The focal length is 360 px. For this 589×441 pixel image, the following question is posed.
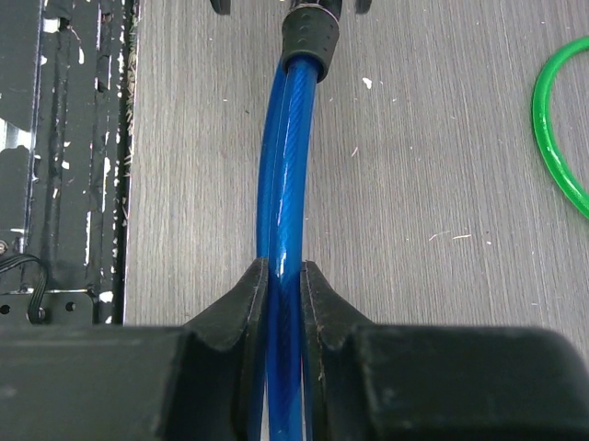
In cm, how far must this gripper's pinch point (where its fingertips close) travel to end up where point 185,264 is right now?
13.9

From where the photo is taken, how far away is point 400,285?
11.29 inches

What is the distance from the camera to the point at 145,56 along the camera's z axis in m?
0.288

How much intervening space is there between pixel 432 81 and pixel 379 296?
197mm

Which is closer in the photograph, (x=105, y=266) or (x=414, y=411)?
(x=414, y=411)

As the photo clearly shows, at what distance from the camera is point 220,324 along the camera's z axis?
8.2 cm

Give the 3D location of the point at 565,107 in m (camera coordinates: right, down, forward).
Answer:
(0.260, -0.110, 0.336)

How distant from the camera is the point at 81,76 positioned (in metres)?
0.277

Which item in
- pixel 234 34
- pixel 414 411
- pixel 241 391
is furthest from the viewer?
pixel 234 34

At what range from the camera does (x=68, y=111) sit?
0.890 feet

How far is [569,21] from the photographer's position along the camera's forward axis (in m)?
0.353

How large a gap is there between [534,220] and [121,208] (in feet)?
1.126

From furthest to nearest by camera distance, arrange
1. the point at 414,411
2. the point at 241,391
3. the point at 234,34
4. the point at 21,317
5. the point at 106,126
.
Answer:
the point at 234,34
the point at 106,126
the point at 21,317
the point at 241,391
the point at 414,411

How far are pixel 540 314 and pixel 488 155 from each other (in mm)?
142

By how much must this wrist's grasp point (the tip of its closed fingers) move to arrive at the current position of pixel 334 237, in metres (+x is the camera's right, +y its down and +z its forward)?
(0.038, -0.008, 0.136)

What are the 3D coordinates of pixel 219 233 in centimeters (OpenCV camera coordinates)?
(-5.3, 0.7, 27.4)

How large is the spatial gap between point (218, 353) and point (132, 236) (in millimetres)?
245

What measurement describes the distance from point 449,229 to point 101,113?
0.293m

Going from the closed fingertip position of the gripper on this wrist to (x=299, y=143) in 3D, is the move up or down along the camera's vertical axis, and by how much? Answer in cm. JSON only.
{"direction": "up", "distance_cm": 4.8}

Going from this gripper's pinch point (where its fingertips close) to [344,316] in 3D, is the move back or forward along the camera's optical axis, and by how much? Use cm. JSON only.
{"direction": "back", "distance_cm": 6.2}

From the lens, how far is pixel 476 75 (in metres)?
0.328

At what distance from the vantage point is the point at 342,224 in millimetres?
288

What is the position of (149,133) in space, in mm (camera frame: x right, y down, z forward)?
(-108, -70, 278)

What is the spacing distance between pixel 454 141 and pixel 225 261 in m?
0.221

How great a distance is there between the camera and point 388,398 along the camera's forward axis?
0.031 meters

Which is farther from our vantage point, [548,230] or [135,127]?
[548,230]

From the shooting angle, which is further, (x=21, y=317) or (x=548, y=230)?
(x=548, y=230)
